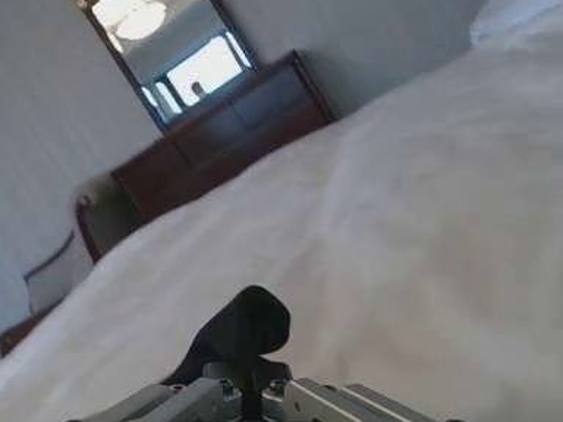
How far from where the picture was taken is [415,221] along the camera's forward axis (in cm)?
39.5

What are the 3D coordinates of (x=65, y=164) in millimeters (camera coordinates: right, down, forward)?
(-1372, -296, 3541)

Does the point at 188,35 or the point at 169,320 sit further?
the point at 188,35

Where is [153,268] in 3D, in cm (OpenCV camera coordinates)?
(-18.4, 8.3, 80.6)

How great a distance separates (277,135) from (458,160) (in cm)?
246.8

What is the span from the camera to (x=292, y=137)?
114.03 inches

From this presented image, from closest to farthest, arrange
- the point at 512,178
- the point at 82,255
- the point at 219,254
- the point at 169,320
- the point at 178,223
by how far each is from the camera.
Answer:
the point at 512,178
the point at 169,320
the point at 219,254
the point at 178,223
the point at 82,255

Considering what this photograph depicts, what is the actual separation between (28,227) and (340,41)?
229.4 cm

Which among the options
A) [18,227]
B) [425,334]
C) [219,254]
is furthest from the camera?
[18,227]

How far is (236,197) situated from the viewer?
1007 millimetres

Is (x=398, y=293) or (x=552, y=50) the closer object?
(x=398, y=293)

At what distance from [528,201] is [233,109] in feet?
8.612

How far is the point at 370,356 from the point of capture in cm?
28.4

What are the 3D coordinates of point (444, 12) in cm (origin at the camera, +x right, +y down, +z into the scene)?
(83.3, -102.4, 312.4)

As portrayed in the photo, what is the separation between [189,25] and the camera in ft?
10.646

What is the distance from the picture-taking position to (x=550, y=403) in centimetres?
19.8

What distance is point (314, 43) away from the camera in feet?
10.577

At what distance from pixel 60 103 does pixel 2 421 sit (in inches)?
128.57

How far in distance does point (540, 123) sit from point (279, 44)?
2.942 metres

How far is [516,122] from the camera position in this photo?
1.524 ft

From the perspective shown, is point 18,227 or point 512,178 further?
point 18,227

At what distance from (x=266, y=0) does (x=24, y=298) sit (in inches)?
99.10

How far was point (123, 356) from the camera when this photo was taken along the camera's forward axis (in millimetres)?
482
